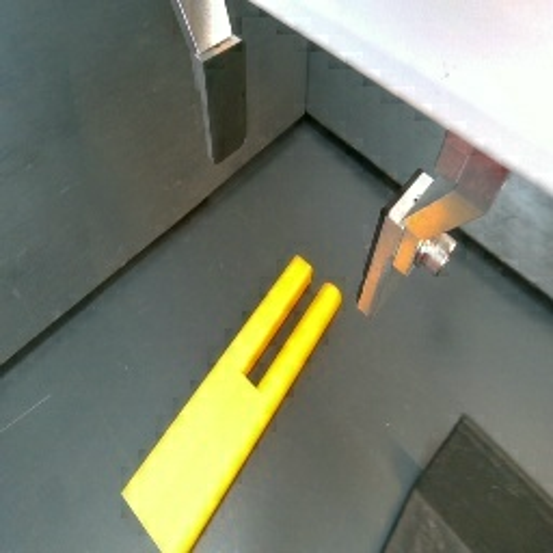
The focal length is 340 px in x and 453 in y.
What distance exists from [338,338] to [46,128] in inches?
8.31

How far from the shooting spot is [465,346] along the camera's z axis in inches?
8.96

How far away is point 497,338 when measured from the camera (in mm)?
231

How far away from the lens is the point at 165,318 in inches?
9.04

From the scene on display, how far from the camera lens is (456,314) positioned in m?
0.239

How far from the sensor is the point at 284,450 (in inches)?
7.66

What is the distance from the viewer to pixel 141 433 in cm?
19.6

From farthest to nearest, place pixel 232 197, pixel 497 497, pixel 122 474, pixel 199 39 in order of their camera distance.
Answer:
pixel 232 197, pixel 122 474, pixel 497 497, pixel 199 39

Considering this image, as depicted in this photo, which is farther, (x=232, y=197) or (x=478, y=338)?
(x=232, y=197)

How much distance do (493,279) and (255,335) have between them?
0.607ft

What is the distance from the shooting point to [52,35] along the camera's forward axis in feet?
0.680

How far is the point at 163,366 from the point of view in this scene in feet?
0.704

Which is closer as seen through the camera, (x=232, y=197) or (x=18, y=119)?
(x=18, y=119)

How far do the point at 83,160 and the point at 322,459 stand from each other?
8.12 inches

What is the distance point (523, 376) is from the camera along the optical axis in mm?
219

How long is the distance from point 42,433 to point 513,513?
250 mm

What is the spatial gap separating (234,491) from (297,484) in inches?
1.36

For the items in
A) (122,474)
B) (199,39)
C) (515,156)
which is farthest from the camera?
(122,474)

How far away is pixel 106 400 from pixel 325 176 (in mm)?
214

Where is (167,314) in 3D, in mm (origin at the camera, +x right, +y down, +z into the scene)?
(-70, 18, 231)

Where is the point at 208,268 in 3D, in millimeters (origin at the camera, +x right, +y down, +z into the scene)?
(-45, -5, 249)

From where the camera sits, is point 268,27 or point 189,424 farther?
point 268,27

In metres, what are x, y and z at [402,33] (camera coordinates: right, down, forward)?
(0.027, -0.038, 0.069)
